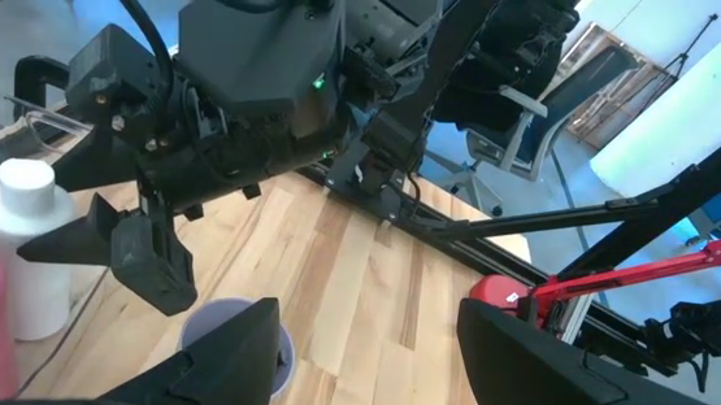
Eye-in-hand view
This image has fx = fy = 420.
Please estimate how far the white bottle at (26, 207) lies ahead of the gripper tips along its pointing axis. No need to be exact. Approx. 14 centimetres.
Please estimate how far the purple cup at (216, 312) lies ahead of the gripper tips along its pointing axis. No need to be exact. Approx. 16 centimetres.
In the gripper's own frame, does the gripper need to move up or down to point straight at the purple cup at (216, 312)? You'd move down.
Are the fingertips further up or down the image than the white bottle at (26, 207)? The fingertips are further down in the image.
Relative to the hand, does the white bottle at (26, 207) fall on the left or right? The answer is left.
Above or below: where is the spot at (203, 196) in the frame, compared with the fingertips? In the frame, the spot at (203, 196) is above the fingertips.
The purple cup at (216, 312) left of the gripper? yes
